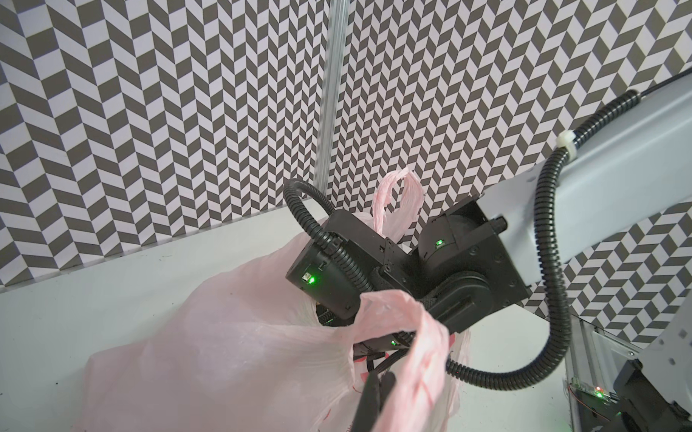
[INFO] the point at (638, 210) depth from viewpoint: 4.8 inches.
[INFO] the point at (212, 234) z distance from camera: 20.7 inches.
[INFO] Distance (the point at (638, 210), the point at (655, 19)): 20.2 inches.
